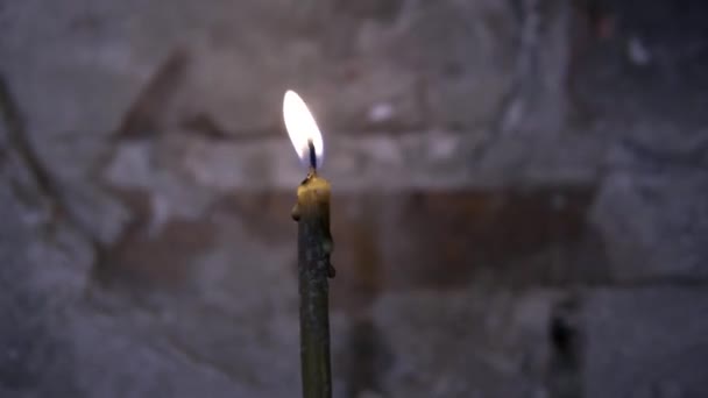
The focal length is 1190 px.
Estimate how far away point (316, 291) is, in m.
0.268
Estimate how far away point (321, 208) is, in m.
0.263
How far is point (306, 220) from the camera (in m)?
0.263
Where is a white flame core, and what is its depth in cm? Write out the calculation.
Position in the image: (302, 128)
Edge pixels: (288, 90), (317, 166)
Apparent size = √((317 - 288)² + (166 - 90)²) = 81 px
True size ≈ 2.0 cm
Distance from the camera = focal length × true size / apparent size = 1190 × 2.0 / 81 = 29.4 cm
